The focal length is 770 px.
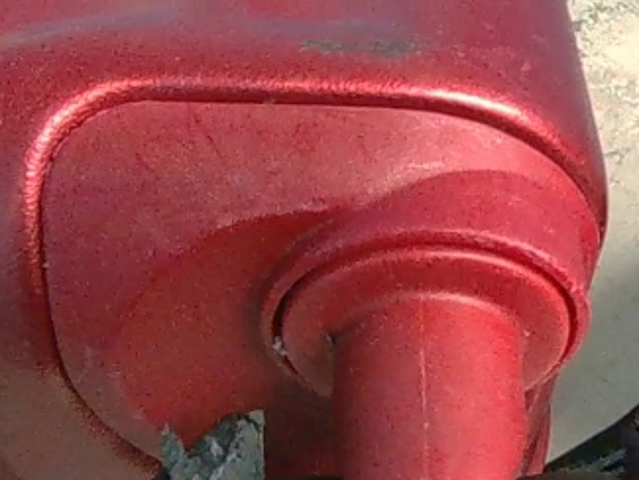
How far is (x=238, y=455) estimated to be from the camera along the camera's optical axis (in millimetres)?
86

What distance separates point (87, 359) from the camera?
0.365ft

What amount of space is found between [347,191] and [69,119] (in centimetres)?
3.3

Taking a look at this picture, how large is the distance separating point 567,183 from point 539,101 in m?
0.01

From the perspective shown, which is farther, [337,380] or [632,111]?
[632,111]

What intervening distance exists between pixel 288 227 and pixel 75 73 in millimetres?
30

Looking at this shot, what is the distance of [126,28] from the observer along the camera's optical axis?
94mm

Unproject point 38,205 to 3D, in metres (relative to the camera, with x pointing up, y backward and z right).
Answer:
(0.004, -0.097, -0.033)

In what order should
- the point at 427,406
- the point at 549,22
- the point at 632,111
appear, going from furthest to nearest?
the point at 632,111 > the point at 549,22 > the point at 427,406

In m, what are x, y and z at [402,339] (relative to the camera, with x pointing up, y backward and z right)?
(-0.011, -0.090, 0.010)

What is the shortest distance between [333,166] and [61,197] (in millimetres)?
32

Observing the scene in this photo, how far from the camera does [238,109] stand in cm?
9.1

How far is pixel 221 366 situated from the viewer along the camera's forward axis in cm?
11.2

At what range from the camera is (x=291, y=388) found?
11.3cm

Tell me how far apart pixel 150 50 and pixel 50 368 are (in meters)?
0.05

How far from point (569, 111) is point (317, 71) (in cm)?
3.5

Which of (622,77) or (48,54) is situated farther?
(622,77)

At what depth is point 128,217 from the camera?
96mm

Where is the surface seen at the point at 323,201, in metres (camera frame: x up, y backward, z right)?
(0.005, -0.092, 0.001)

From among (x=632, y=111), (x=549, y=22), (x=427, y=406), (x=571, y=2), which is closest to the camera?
(x=427, y=406)

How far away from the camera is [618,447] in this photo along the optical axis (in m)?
0.17

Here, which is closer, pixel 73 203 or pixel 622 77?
pixel 73 203

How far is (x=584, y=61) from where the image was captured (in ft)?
1.61
